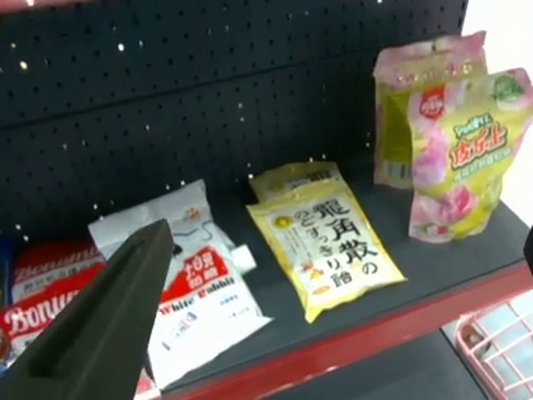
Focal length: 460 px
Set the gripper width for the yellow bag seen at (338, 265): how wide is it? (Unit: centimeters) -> 12.6 cm
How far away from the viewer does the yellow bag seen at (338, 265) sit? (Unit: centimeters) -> 54.5 cm
